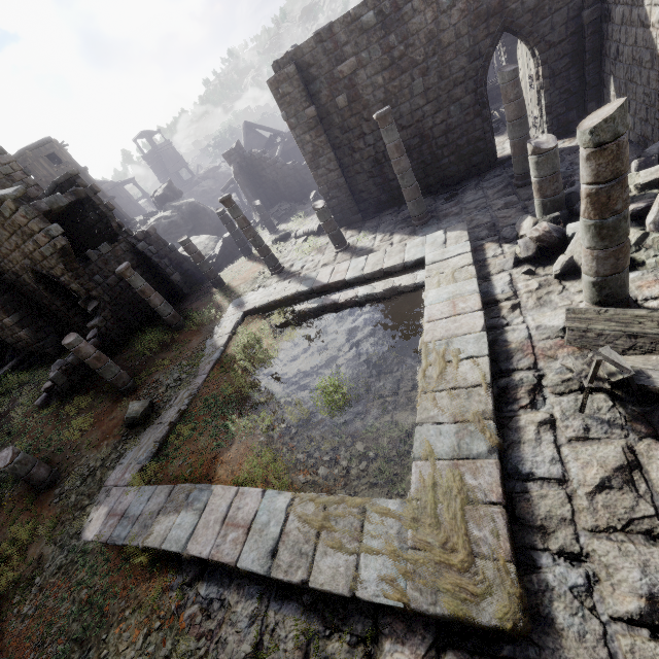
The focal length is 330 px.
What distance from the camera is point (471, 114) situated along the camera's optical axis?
12242mm

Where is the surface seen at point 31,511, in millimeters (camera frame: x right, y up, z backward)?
(-7973, -4861, -8812)

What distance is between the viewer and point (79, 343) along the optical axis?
35.3ft

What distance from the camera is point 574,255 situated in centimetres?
681

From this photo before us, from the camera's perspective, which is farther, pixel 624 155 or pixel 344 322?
pixel 344 322

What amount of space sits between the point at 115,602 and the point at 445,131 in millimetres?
16656

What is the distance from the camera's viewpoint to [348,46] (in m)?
11.7

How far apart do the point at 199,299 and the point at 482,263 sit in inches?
520

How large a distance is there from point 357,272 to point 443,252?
2.84m

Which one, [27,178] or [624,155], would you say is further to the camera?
[27,178]

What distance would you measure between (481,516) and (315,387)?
4.50 meters

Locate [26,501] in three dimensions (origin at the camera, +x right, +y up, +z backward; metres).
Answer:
(-8.35, -4.75, -9.07)

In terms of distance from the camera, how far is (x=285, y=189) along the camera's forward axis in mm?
25734

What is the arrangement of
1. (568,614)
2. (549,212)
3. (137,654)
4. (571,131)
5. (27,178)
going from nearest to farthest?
(568,614), (137,654), (549,212), (571,131), (27,178)

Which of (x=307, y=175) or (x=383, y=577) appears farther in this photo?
(x=307, y=175)

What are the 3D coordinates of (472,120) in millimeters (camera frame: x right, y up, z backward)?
(5346, 7816, -12352)

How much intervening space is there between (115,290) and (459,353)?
1508cm

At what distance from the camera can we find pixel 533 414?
5176 mm

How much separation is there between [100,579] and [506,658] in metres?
7.40

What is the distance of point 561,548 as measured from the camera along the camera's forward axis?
392cm

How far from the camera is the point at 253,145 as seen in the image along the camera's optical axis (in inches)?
1344

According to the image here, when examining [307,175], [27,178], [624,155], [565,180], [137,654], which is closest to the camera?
[624,155]

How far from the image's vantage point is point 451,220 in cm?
1134
